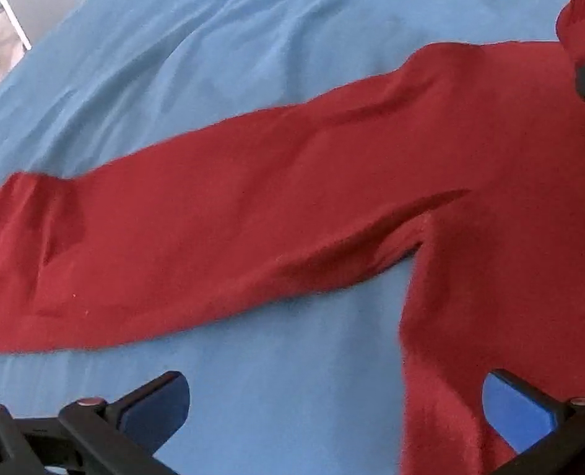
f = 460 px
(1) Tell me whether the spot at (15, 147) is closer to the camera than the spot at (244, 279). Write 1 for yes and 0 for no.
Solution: 0
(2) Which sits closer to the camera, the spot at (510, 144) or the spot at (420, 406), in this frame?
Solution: The spot at (420, 406).
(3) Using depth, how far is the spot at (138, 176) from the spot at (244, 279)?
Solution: Approx. 11.0 cm.
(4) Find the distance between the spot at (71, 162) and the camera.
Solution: Approx. 29.4 cm.
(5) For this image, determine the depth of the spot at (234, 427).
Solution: Approx. 17.4 cm.
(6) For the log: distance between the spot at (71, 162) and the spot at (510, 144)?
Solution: Approx. 28.3 cm.
